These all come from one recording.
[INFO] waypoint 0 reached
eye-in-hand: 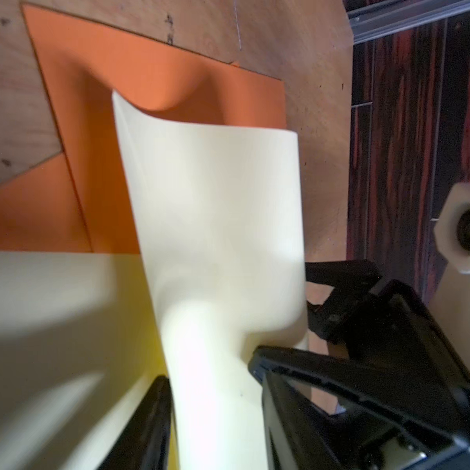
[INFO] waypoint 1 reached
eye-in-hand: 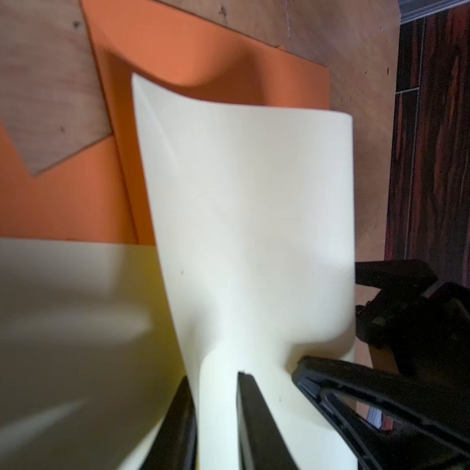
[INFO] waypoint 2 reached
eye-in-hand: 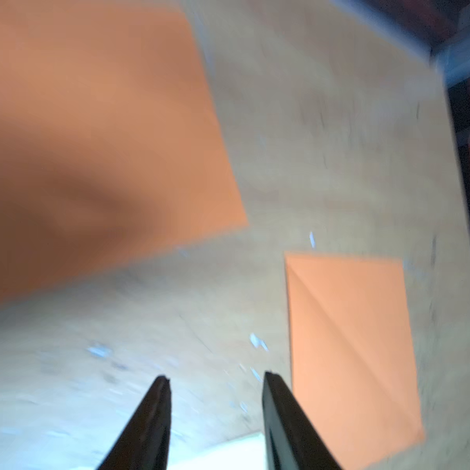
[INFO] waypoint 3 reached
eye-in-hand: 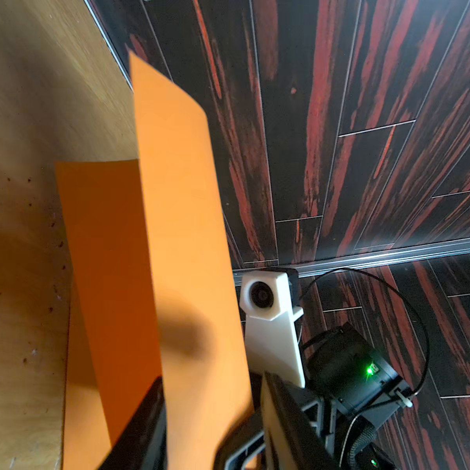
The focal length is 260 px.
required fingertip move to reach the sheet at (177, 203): Left 1.3 cm, up 5.4 cm and forward 3.2 cm
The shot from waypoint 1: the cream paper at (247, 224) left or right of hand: Right
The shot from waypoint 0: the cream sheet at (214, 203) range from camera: 10.3 cm
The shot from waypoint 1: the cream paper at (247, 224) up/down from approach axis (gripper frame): Up 4.7 cm
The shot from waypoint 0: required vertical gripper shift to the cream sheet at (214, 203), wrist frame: Up 5.2 cm
